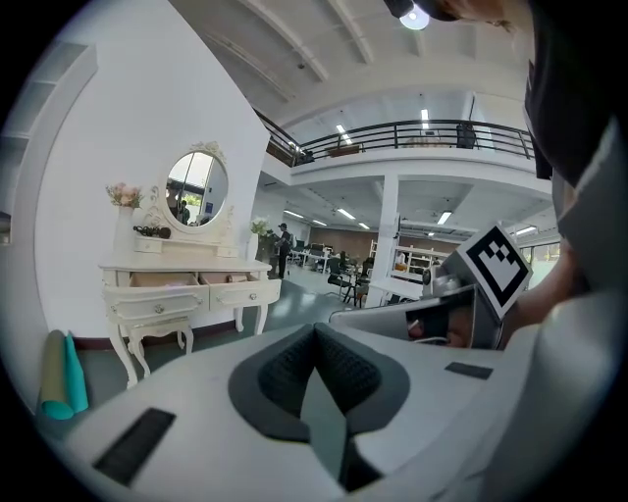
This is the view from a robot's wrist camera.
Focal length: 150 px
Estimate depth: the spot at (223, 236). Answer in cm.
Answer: 108.8
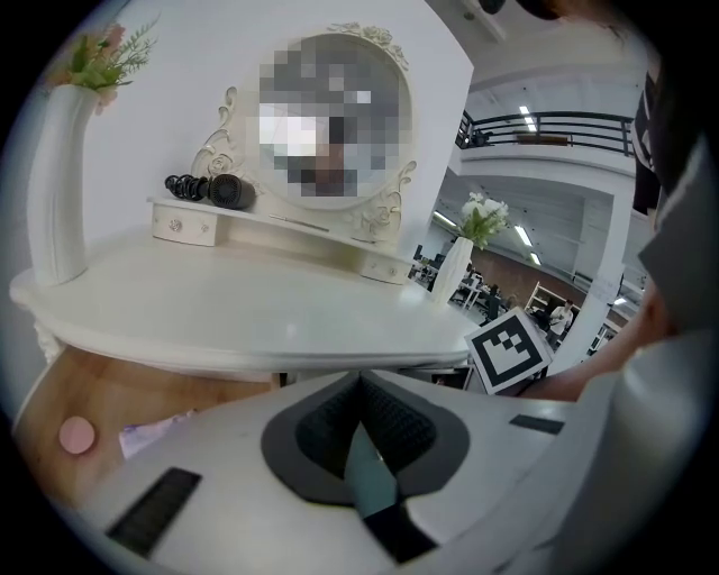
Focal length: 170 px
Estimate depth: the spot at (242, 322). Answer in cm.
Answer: 16.0
